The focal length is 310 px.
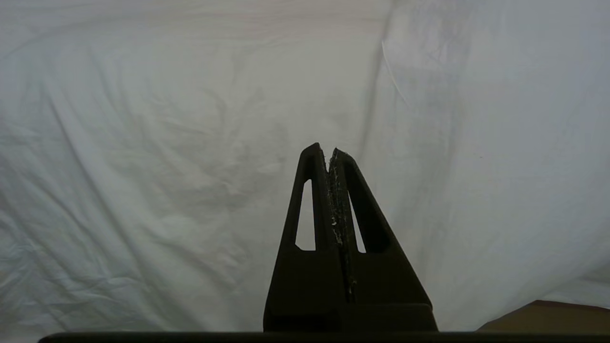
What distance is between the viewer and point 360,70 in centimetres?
32.7

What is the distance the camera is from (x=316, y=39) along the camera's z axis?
0.359m

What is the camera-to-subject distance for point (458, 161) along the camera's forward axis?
272 mm

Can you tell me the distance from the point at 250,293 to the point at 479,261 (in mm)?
247

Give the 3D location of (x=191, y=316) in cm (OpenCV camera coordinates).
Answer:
(-13.9, 17.6, 37.1)

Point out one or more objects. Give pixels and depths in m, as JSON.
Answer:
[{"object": "duvet", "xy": [191, 143], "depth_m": 0.330}]

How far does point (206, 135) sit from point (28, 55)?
0.250 m

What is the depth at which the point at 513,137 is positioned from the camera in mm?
265

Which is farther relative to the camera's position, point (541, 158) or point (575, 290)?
point (575, 290)

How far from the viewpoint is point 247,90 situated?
335mm

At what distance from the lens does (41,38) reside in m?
0.388

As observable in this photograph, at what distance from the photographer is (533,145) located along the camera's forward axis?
0.261m

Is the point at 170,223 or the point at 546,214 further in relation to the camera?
the point at 170,223

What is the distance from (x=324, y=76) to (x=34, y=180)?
13.61 inches

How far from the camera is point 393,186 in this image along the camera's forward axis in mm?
293

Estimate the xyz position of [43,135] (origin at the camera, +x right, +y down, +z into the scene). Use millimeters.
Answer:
(-291, -40, 336)

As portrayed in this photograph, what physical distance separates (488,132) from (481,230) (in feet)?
0.284
